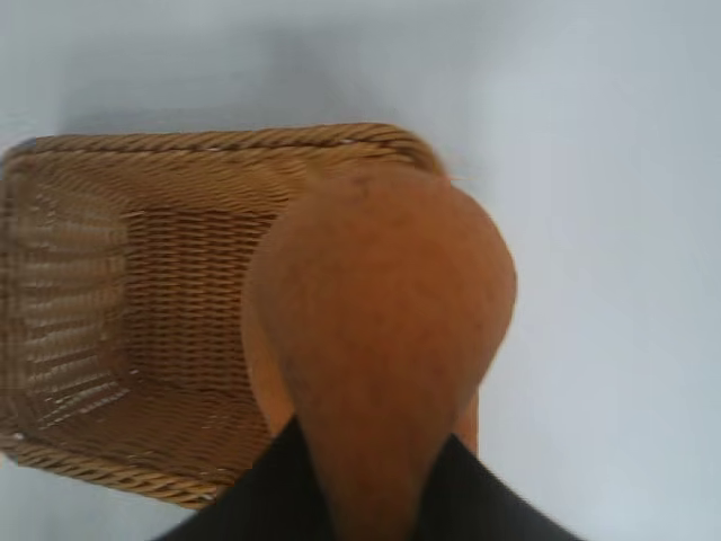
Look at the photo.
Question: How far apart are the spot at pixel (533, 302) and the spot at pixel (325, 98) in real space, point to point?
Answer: roughly 18 cm

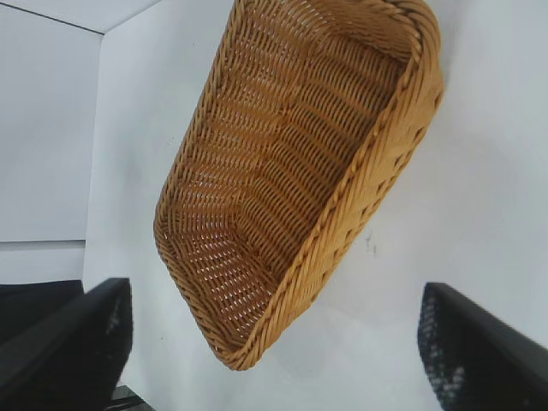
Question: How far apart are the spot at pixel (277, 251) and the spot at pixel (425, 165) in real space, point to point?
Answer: roughly 16 cm

